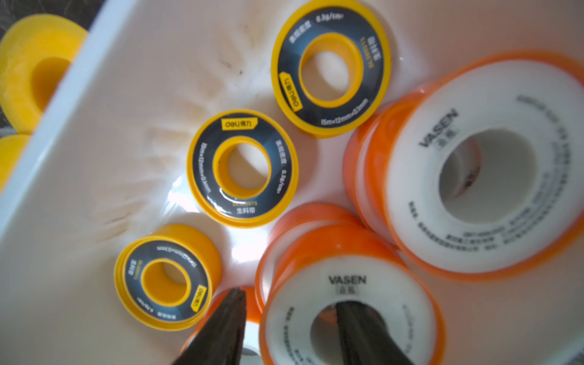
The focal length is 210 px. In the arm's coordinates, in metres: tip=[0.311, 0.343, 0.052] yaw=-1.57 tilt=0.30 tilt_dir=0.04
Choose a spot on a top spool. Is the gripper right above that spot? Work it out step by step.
Top spool: pixel (363, 275)
Going straight down, the gripper lands at: (292, 297)
Gap right in the picture ≈ 0.026 m
Gap up in the picture ≈ 0.021 m
Picture right, in the arm's axes = (cos(yaw), sin(yaw)) = (cos(-1.57), sin(-1.57)) = (0.001, -1.000)
Picture up, in the arm's axes = (-sin(yaw), cos(yaw)) = (1.000, 0.001)
Move = gap right × picture right + gap up × picture up = 0.026 × (0.001, -1.000) + 0.021 × (1.000, 0.001) = (0.021, -0.026) m
New position = tip + move = (0.311, 0.343) + (0.021, -0.026) = (0.332, 0.317) m
Length of the move = √(0.021² + (-0.026)²) = 0.033 m
Lined up (within 0.02 m)? 0.033 ≥ 0.02, so no
